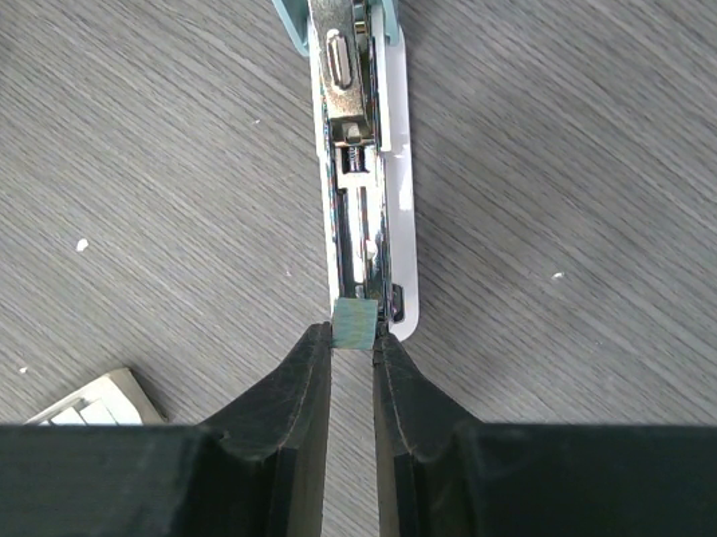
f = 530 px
### please estimate depth for the spot at pixel <563, 312>
Answer in inches.
Roughly 6.8 inches

### Work out how far the spot at pixel <338, 39> is from the spot at pixel <595, 332>. Answer in inches.
Roughly 4.8 inches

### Which has the larger depth value, the spot at pixel <341, 320> or the spot at pixel <595, 332>?
The spot at pixel <595, 332>

### Please report the distance between the lens and the spot at pixel <337, 459>. Answer in inches.
Roughly 7.7 inches

### Am I right that the spot at pixel <338, 39> is closer to the camera than the spot at pixel <398, 249>, or not? Return a boolean.
True

